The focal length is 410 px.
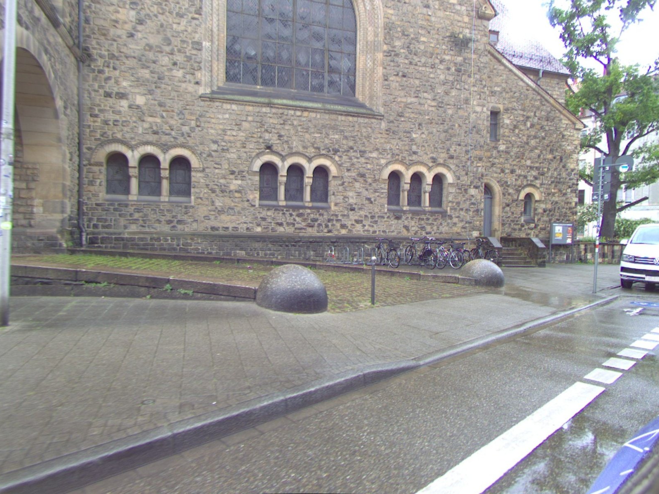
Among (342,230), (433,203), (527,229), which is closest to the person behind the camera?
(342,230)

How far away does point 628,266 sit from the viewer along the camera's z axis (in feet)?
40.3

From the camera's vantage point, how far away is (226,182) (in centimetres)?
1473

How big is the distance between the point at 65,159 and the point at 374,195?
10855 millimetres

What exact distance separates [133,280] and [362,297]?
4.44 m

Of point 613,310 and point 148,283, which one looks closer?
point 148,283

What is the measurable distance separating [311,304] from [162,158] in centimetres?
987

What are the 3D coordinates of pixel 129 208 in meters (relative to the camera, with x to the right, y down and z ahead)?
(-6.87, -1.26, 13.70)

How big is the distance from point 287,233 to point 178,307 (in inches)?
349

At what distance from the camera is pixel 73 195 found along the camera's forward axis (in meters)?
12.7

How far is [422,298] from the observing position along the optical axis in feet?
29.9

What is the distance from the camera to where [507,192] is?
65.5 feet

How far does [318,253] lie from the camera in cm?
1581

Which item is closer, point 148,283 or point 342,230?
point 148,283

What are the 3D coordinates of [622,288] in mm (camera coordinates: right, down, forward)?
(8154, 1120, 11872)

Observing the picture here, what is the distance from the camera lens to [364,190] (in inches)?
648

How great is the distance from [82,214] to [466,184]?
590 inches

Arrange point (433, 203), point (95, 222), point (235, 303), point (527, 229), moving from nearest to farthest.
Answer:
point (235, 303) → point (95, 222) → point (433, 203) → point (527, 229)

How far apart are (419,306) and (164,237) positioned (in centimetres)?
965

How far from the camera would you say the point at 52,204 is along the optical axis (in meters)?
11.5

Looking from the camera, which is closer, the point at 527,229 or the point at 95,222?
the point at 95,222

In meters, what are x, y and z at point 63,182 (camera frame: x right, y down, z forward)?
(-7.86, -1.84, 11.67)

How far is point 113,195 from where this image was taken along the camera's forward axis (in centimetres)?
1383
